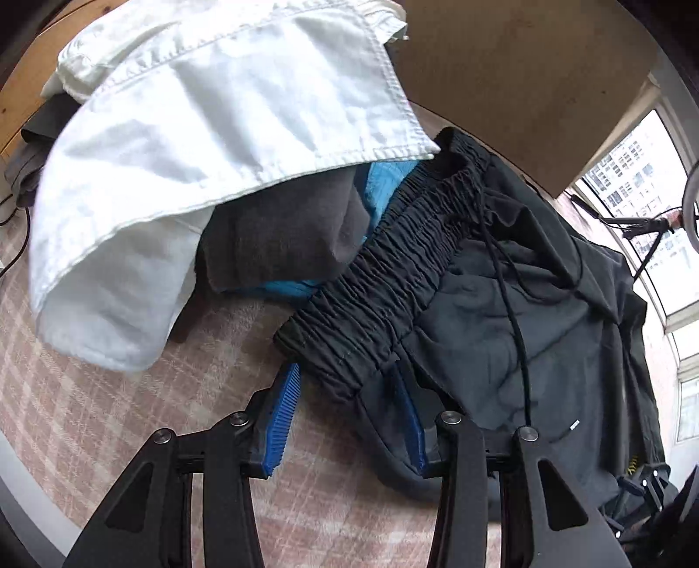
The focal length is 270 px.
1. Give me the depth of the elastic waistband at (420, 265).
approximately 13.2 centimeters
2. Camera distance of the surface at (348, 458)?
approximately 10.9 centimeters
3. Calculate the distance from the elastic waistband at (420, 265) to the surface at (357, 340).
approximately 5.1 centimeters
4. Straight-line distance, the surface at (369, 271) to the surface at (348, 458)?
approximately 8.8 centimeters
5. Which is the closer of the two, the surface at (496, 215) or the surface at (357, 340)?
the surface at (357, 340)
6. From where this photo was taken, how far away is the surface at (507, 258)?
approximately 15.8 centimeters
